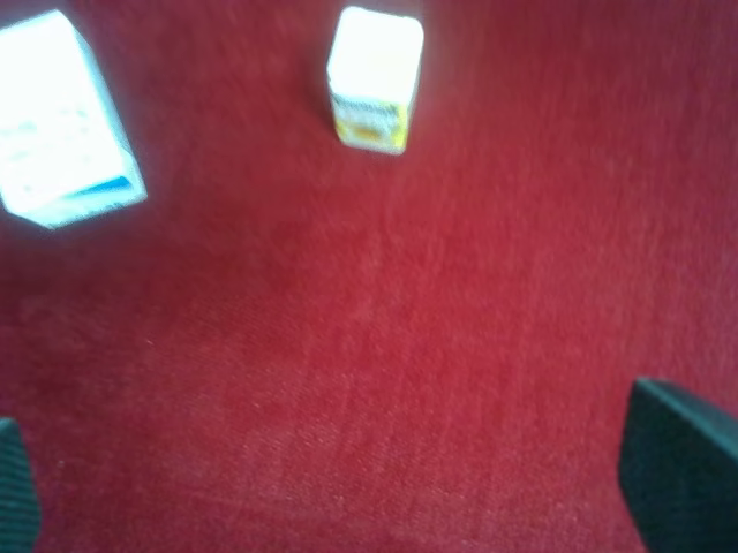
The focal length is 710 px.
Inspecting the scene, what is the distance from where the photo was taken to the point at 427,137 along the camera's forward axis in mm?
421

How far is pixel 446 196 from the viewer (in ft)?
1.36

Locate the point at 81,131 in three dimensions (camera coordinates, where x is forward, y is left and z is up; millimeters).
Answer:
(383, 158, 85)

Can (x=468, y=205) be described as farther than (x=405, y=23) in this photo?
Yes

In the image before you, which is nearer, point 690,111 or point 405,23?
point 405,23

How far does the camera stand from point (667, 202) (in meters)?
0.41

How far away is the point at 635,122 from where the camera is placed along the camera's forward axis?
42.2 centimetres

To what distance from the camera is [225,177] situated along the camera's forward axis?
1.367 feet

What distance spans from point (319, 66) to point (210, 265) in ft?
0.45

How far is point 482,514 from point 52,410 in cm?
24.1

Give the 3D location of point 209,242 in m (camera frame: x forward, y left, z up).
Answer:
(0.409, 0.096, 0.028)

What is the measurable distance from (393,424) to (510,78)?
0.22 metres

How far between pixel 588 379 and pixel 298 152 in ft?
0.69

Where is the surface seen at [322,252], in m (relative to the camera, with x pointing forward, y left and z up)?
(0.407, 0.031, 0.022)

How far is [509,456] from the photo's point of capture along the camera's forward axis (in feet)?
1.27

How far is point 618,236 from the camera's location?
16.07 inches

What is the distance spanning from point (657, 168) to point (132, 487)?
0.35 metres

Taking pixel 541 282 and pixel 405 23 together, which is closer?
pixel 405 23

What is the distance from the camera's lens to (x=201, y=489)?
1.259 ft

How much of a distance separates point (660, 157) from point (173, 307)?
0.967ft

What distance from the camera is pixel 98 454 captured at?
38.7cm
